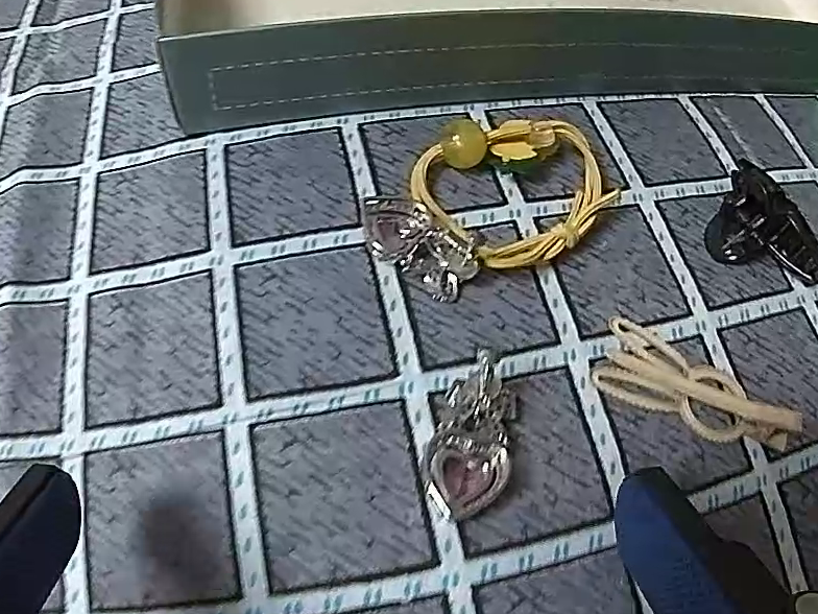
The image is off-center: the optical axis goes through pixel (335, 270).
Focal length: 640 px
[request] Relative to the camera, where is the silver hair clip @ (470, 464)? Axes are x right, y down, z forward; units are millimeters.
[reply] [25, 36, 126]
